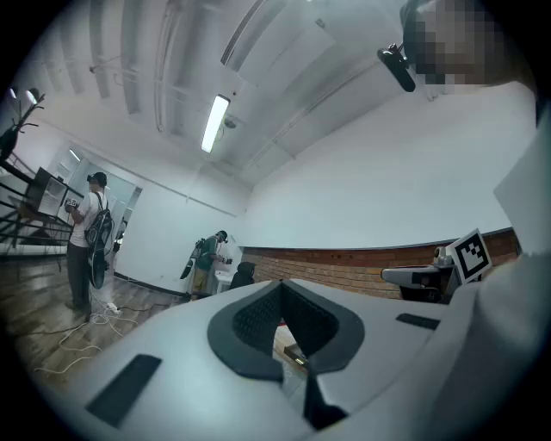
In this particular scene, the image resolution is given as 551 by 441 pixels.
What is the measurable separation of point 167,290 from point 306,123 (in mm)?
4204

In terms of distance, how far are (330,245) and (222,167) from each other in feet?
11.421

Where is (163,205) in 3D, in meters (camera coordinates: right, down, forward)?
(-2.633, -0.315, 2.433)

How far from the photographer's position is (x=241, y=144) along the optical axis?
2580 mm

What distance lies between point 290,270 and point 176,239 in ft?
8.627

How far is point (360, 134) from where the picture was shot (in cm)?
126.7

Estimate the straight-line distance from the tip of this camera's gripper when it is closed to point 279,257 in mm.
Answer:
1928

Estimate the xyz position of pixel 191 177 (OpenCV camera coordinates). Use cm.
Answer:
(-219.8, -108.5, 290.9)

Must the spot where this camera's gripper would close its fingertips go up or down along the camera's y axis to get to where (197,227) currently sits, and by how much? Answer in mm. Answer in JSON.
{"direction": "down", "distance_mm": 160}

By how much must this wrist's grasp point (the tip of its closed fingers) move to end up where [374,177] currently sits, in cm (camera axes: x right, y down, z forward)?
(88.1, -43.1, 88.8)

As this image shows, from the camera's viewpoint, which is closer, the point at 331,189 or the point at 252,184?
the point at 331,189

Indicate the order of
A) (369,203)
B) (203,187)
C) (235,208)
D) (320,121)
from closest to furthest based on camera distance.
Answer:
(369,203), (320,121), (203,187), (235,208)

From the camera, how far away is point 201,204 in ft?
9.861

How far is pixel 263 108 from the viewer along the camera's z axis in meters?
1.743

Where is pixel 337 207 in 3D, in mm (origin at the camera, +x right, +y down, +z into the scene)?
(615, -122, 1255)

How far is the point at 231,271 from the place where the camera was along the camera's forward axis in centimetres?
305.7

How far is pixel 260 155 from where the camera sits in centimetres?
270.0

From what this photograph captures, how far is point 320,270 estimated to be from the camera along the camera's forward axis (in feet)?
4.251

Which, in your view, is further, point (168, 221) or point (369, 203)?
point (168, 221)

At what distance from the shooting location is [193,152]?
2.982 metres

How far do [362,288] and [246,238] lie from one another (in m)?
2.525

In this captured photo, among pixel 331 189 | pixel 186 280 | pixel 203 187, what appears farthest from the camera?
pixel 203 187

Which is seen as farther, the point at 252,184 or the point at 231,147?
the point at 252,184

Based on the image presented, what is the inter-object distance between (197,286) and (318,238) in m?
2.141

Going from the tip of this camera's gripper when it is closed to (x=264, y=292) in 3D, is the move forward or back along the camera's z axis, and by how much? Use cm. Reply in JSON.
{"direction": "back", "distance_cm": 2.4}

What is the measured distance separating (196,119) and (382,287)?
155.06 inches

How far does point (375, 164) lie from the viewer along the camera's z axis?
3.320 feet
